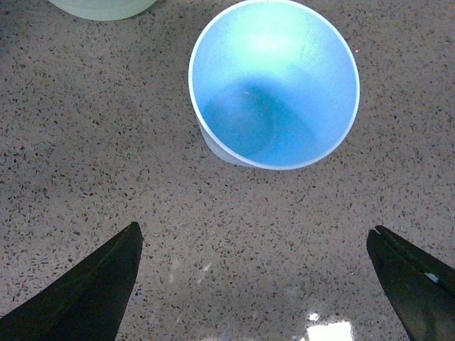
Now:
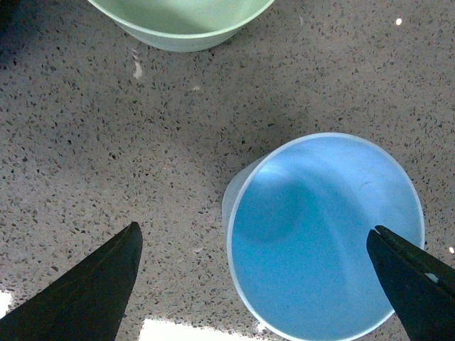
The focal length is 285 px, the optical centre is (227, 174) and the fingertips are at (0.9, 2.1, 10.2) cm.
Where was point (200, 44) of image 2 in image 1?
[135, 1]
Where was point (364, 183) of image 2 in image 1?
[302, 50]
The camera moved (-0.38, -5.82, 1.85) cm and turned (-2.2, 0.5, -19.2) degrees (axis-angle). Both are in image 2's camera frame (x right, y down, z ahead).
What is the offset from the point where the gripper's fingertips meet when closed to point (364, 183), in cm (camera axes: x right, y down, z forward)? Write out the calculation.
Match in image 1: (302, 50)
Lens distortion: small
Without the rotation = (302, 50) rotated by (2.2, -0.5, 19.2) degrees = (339, 69)
Shift in y = 69 - 183 = -114 px
Pixels from centre = 69 - 174 = -105 px
Depth = (focal length × move down - pixels from centre × move ahead) / shift = (285 × (-5.82) - (-105) × 1.85) / (-114) = (-1658.7 - (-194.25)) / (-114) = -1464.45 / (-114) = 12.8 cm
Right of the camera = (x - centre x) × depth / focal length = (364 - 227) × 12.8 / 285 = 6.2 cm
Down from the camera = (y - centre y) × depth / focal length = (183 - 174) × 12.8 / 285 = 0.4 cm
From the fingertips = (right, down, depth) - fingertips = (6.2, 0.4, 12.8) - (0.9, 2.1, 10.2) = (5.3, -1.7, 2.6) cm
Between the fingers? no
